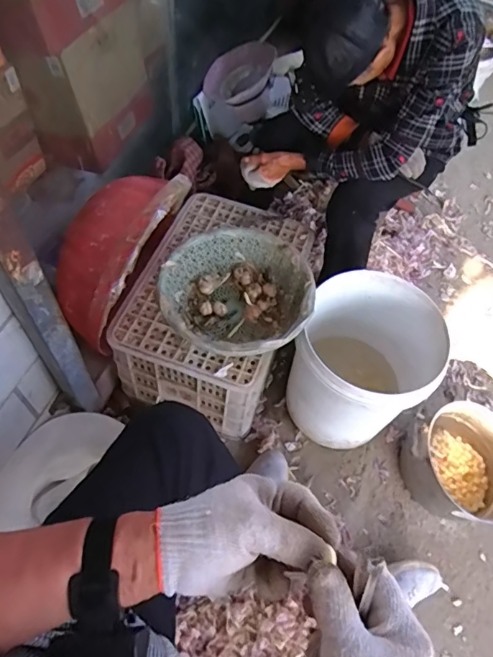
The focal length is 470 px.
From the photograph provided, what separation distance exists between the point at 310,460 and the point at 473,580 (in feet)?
1.743

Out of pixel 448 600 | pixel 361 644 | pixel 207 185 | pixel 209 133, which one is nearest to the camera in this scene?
pixel 361 644

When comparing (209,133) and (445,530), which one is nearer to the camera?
(445,530)

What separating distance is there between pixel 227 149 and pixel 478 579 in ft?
5.193

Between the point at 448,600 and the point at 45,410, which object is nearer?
the point at 45,410

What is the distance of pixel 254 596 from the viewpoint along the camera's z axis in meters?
1.075

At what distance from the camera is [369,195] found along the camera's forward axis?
1.209 m

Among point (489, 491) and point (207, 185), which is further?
point (207, 185)

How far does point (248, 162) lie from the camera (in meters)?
1.348

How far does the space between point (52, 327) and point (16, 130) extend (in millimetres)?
786

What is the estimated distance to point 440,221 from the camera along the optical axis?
1.996m

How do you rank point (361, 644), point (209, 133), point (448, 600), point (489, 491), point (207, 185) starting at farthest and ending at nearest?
point (209, 133) > point (207, 185) > point (489, 491) > point (448, 600) > point (361, 644)

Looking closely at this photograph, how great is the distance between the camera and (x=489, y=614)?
121.3 cm

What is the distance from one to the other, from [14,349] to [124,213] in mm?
534

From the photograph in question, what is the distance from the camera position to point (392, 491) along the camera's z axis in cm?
130.6

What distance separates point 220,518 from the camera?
36.3 centimetres

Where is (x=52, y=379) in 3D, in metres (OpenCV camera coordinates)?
(-0.435, 0.113, 1.045)

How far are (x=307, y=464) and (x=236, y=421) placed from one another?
0.852ft

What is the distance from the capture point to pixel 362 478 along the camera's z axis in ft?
4.239

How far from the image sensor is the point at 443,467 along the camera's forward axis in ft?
4.424

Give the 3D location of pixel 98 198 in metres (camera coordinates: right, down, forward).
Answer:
(-0.372, -0.325, 1.172)

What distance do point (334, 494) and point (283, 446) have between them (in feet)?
0.617

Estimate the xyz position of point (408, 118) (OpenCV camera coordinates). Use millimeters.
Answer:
(396, -514, 1143)
